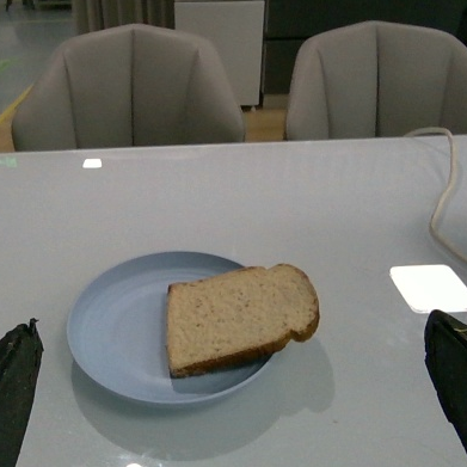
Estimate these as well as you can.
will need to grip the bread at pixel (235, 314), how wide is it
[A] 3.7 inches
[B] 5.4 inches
[B] 5.4 inches

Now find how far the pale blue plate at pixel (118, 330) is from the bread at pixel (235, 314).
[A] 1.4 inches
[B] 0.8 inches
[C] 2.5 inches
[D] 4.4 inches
[D] 4.4 inches

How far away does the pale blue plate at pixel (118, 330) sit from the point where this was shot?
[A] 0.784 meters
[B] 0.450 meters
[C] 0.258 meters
[B] 0.450 meters

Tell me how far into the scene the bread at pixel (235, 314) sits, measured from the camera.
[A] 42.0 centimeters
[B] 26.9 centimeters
[A] 42.0 centimeters

